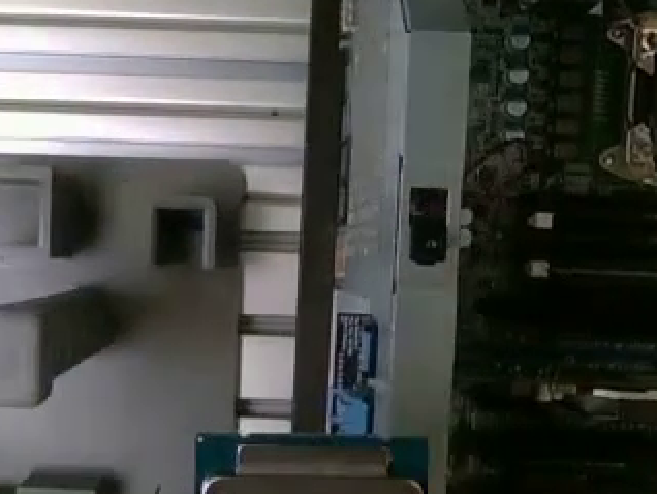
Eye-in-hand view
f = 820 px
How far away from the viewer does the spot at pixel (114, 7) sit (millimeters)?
approx. 378 mm
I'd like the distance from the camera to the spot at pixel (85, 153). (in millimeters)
approx. 377 mm
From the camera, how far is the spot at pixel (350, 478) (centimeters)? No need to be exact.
approx. 16 cm
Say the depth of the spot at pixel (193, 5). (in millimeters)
approx. 381 mm
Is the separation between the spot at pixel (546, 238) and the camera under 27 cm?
no
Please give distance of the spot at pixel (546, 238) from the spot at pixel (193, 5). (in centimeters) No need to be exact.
approx. 19 cm
